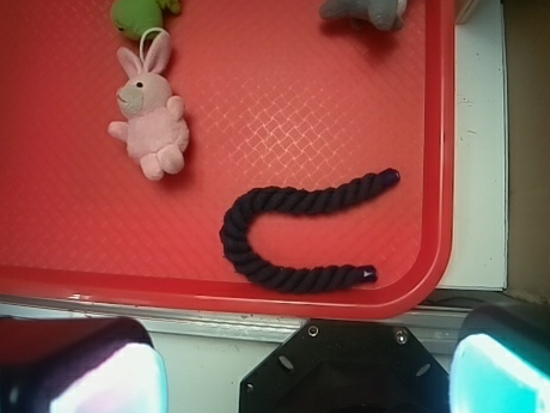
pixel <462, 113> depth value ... 0.29 m.
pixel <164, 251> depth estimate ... 0.29 m.
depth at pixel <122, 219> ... 0.29 m.
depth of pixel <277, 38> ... 0.30 m.
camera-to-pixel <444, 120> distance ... 0.27 m.
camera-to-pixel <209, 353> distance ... 0.28 m.
